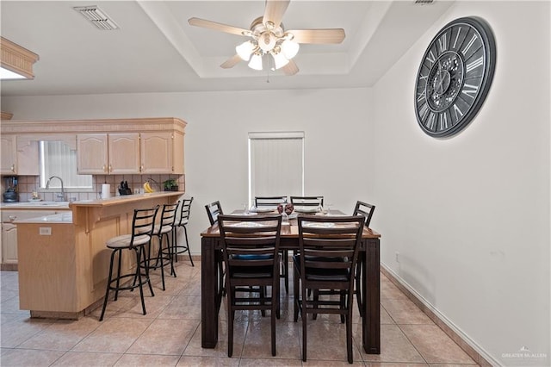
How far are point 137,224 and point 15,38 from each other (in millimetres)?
2242

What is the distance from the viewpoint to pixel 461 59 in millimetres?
1981

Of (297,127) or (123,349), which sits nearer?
(123,349)

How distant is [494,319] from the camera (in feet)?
5.74

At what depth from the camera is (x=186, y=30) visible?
117 inches

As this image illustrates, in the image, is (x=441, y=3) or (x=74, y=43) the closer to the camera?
(x=441, y=3)

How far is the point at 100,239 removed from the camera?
276 centimetres

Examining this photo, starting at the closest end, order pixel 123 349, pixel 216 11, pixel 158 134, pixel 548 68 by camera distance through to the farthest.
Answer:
pixel 548 68 → pixel 123 349 → pixel 216 11 → pixel 158 134

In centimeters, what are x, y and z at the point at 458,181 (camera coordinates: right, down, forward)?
(144, -2, 210)

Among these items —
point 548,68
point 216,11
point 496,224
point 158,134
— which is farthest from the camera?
point 158,134

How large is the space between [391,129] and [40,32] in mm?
3875

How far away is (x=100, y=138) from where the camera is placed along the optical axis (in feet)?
13.1

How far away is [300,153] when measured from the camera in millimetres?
4219

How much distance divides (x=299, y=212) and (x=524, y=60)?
82.0 inches

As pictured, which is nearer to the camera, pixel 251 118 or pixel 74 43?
pixel 74 43

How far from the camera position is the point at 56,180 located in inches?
170

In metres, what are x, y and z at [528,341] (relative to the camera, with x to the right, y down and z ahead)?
(1.44, 0.90, 1.52)

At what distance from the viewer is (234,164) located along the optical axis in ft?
14.0

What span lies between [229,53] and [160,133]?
152 centimetres

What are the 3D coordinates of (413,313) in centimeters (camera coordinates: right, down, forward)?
(134, 126, 258)

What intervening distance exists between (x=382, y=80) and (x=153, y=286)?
13.2 ft

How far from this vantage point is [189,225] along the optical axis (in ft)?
14.2

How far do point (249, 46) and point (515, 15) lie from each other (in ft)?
5.84
